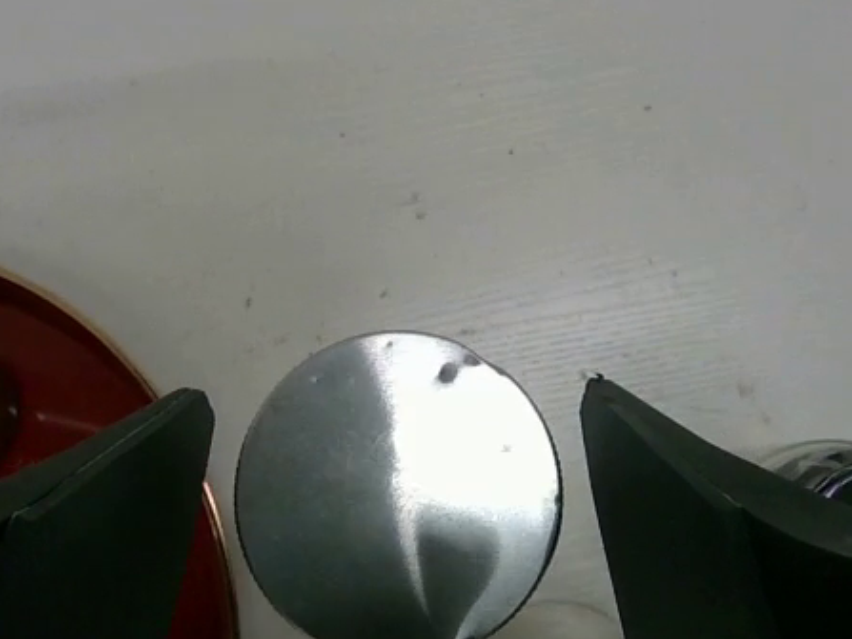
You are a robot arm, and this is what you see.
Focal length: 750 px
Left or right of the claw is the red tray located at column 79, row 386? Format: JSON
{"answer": "left"}
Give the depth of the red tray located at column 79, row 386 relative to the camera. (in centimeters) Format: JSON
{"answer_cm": 28}
